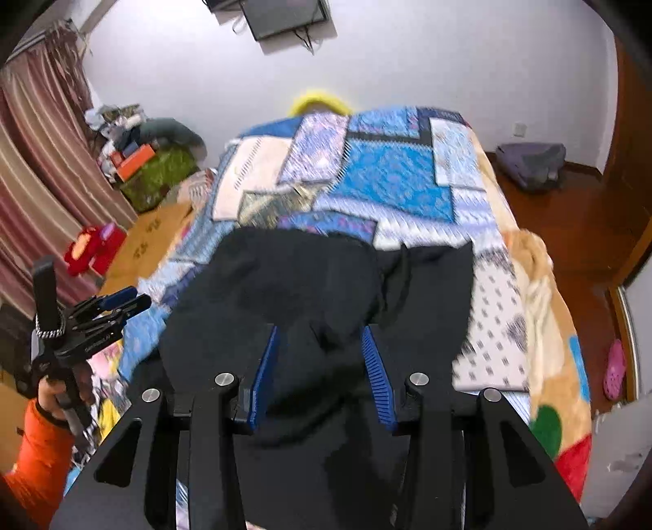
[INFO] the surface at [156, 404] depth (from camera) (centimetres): 6
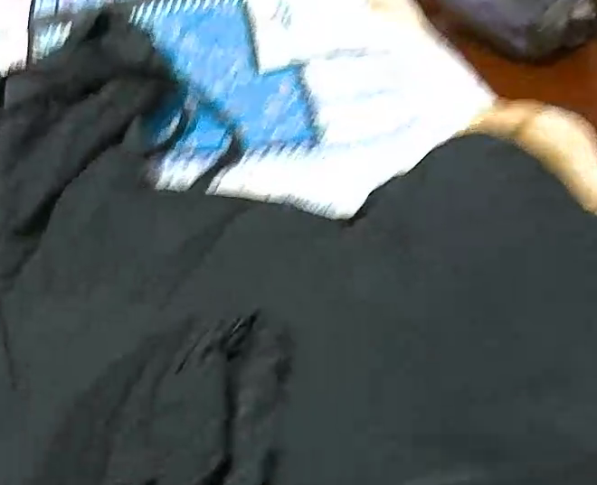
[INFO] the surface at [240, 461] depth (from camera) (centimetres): 19
